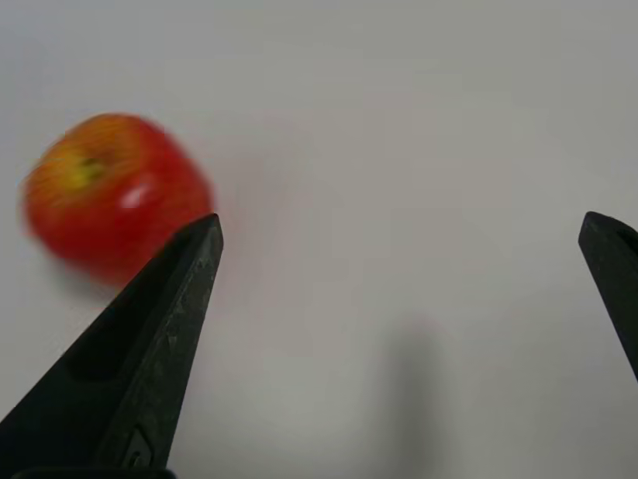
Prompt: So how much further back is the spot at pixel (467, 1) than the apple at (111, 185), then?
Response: approx. 7.1 cm

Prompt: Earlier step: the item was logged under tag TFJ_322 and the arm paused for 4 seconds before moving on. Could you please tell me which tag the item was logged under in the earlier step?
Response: Tag TFJ_322

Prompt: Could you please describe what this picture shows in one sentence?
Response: A slightly blurry red and yellow apple rests on a plain pale surface, seen between the two dark fingers of a gripper.

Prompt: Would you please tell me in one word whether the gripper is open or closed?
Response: Open

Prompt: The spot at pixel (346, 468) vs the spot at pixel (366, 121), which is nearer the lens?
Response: the spot at pixel (346, 468)

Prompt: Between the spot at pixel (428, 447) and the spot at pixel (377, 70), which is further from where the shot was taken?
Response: the spot at pixel (377, 70)

